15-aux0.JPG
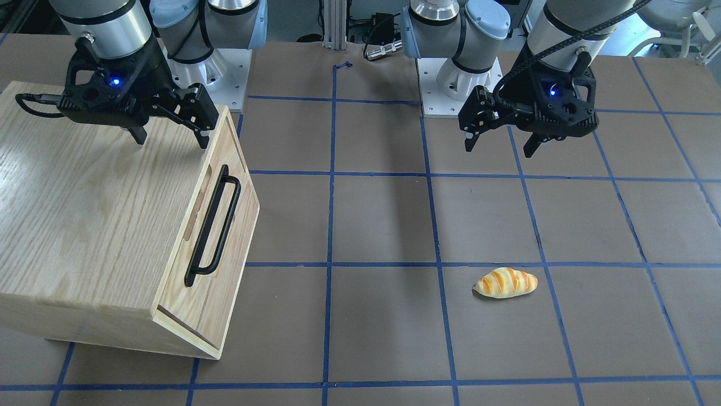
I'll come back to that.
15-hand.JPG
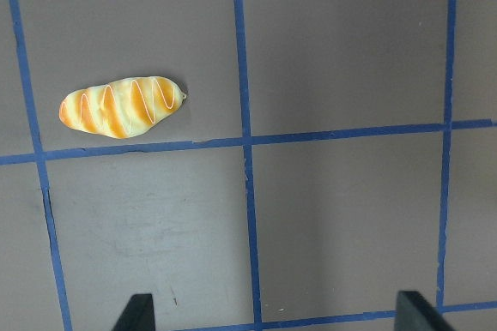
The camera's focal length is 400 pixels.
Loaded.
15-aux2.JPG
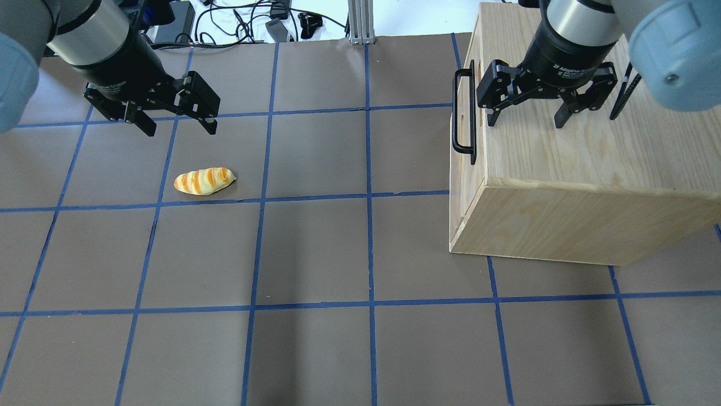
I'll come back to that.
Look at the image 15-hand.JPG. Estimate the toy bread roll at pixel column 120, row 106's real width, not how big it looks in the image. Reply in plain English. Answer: The true width of the toy bread roll at pixel column 120, row 106 is 6.0 cm.
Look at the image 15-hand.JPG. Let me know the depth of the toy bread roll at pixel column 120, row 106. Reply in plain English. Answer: The toy bread roll at pixel column 120, row 106 sits 42.1 cm from the camera.
